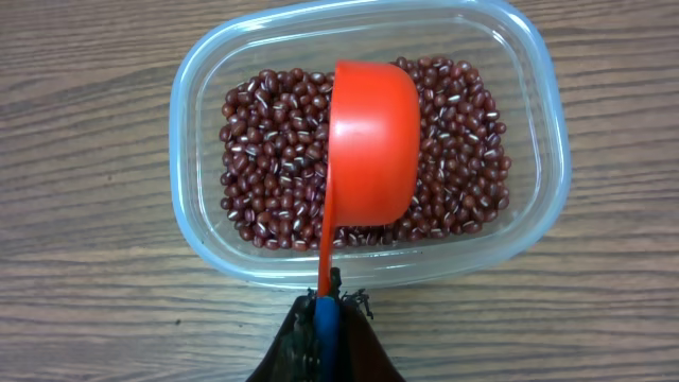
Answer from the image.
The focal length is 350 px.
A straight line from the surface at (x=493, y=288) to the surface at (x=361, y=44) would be 15.1 centimetres long.
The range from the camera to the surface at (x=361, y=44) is 17.0 centimetres.
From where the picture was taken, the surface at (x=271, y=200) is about 16.3 centimetres away.
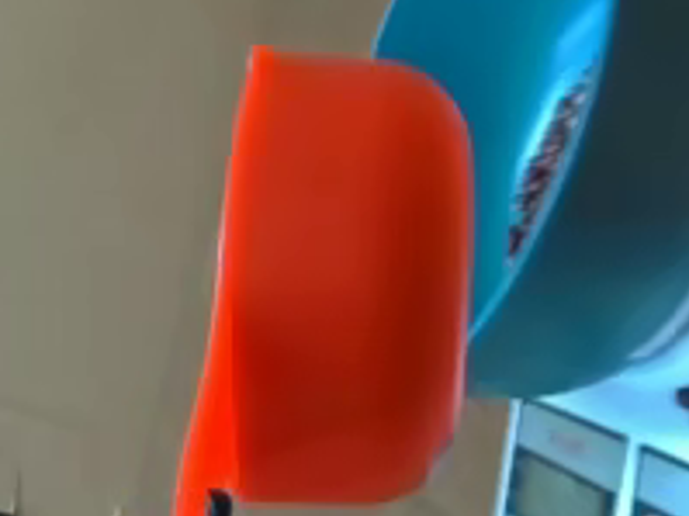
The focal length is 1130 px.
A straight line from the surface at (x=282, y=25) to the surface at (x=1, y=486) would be 51.3 centimetres long.
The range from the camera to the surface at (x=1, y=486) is 106.0 centimetres.
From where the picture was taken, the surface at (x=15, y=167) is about 101.3 centimetres away.
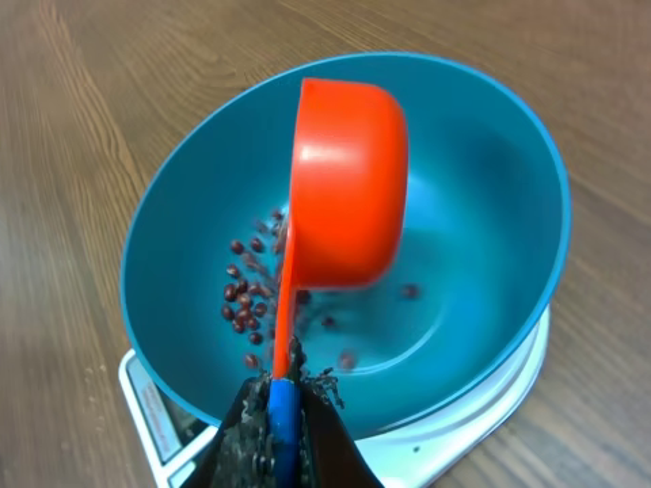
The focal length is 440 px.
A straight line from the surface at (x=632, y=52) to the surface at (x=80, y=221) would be 42.3 centimetres long.
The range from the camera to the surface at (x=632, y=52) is 29.6 centimetres.
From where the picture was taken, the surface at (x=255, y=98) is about 21.2 centimetres away.
